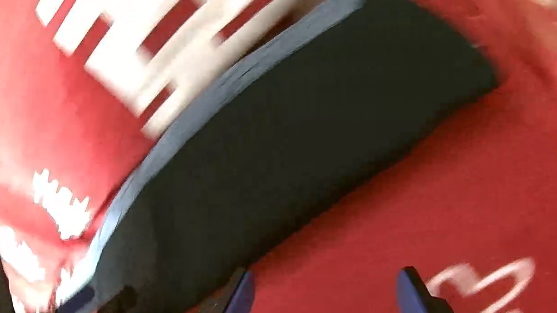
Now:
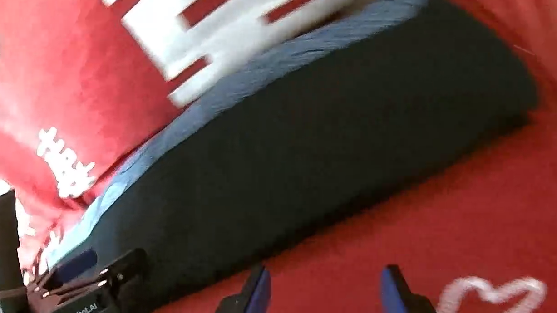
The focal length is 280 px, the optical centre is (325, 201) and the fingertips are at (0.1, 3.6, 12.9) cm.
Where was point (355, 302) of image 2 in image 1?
[342, 303]
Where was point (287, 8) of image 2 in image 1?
[237, 22]
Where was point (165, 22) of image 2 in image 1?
[126, 59]
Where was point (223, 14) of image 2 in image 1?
[178, 40]
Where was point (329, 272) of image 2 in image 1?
[312, 274]
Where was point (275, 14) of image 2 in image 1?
[228, 30]
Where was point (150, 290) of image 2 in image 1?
out of view
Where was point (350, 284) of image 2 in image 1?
[334, 285]
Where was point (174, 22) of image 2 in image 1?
[135, 56]
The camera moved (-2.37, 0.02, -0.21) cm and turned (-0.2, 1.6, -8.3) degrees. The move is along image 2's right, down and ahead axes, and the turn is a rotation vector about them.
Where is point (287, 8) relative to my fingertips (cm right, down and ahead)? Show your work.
Same point in image 1: (237, 22)
Lens distortion: too large to triangulate
Estimated depth ≈ 19.1 cm
Right of the camera ≈ -3.2 cm
Down from the camera ≈ -16.1 cm
From the fingertips = (right, down, depth) - fingertips = (-3.2, -16.1, 19.1) - (0.1, 3.6, 12.9) = (-3.3, -19.7, 6.2) cm
Between the fingers? no
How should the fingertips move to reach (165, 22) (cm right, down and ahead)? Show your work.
Same point in image 1: (126, 59)
Lens distortion: too large to triangulate
Estimated depth ≈ 17.9 cm
Right of the camera ≈ -14.1 cm
Down from the camera ≈ -15.8 cm
From the fingertips = (right, down, depth) - fingertips = (-14.1, -15.8, 17.9) - (0.1, 3.6, 12.9) = (-14.2, -19.4, 5.0) cm
Between the fingers? no
